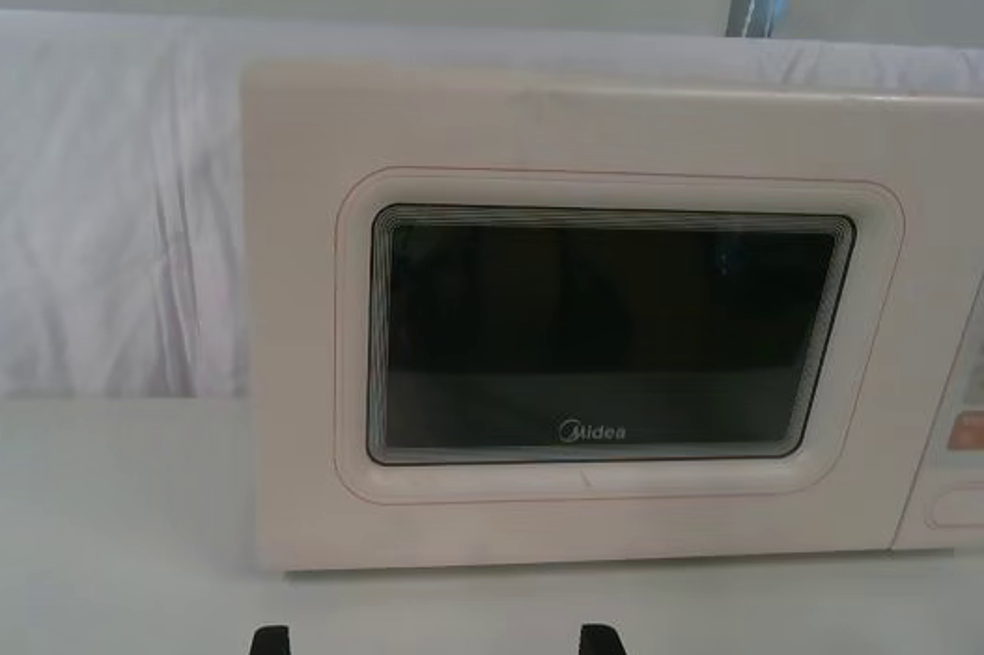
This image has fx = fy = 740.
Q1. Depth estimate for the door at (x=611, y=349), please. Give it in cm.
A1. The door at (x=611, y=349) sits about 35.7cm away.

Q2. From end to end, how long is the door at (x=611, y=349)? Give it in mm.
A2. Maybe 228mm.

